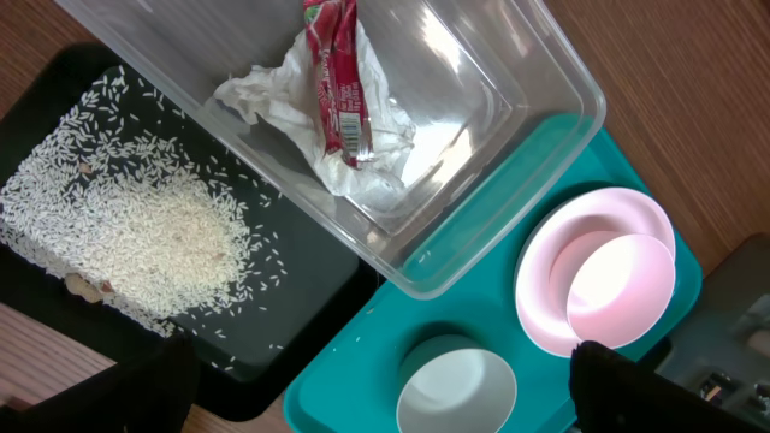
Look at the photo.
How far should I advance the hand so its fingertips are level with the red wrapper? (in meters) No need to be exact. Return JSON. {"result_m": 0.22}
Compared with the jaws, is the red wrapper on the left or the right? Return JSON. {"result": "left"}
Up or down in the image to point at the red wrapper? Return JSON. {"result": "up"}
